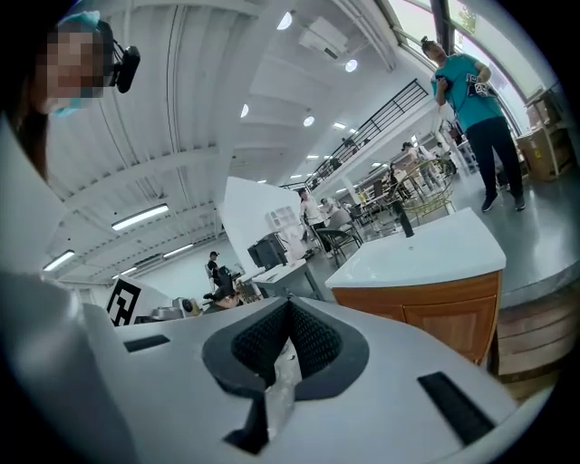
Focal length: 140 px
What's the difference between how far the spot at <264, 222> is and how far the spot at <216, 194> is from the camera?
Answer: about 1.47 metres
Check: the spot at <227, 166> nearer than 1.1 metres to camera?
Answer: no
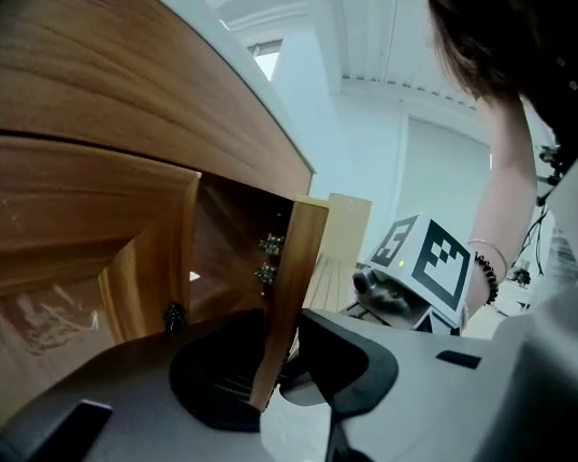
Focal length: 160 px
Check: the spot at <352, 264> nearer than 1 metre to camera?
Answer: no
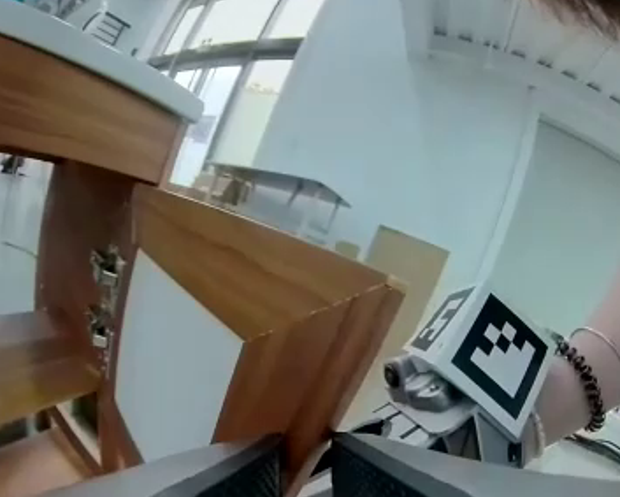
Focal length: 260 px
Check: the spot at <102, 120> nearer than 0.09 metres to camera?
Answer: no
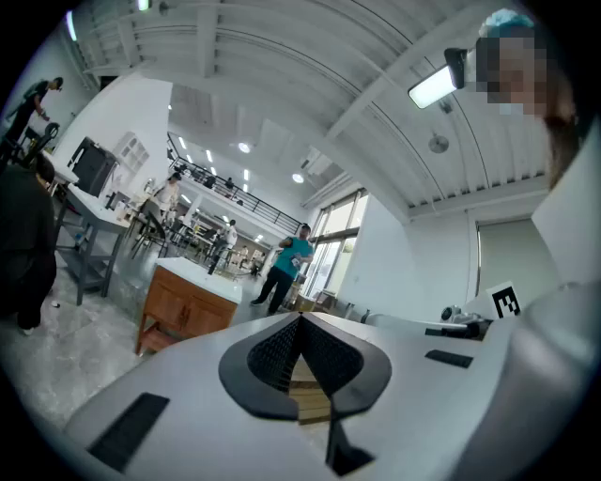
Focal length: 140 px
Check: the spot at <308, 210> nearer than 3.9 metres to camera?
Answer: no
